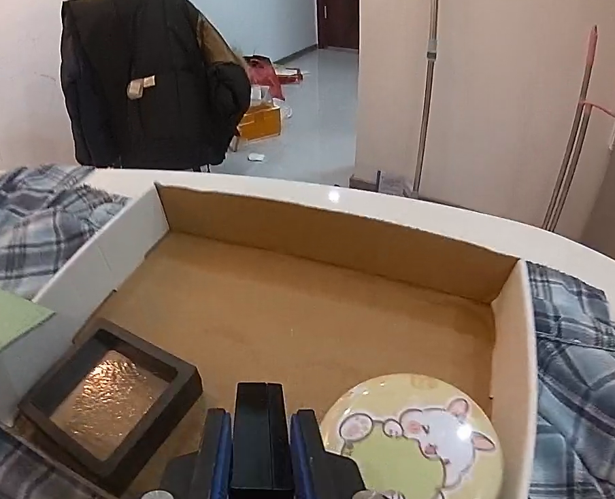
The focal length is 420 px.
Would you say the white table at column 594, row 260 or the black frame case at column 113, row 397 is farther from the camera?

Looks like the white table.

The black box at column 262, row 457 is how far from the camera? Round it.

The black box at column 262, row 457 sits about 11 cm away.

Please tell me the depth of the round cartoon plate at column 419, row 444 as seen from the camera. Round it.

13 cm or so.

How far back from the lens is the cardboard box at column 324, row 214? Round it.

Roughly 25 cm from the viewpoint.

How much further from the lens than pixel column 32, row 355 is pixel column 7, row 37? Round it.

Roughly 107 cm.

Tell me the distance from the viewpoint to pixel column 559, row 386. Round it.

The depth is 20 cm.

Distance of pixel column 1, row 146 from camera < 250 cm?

yep

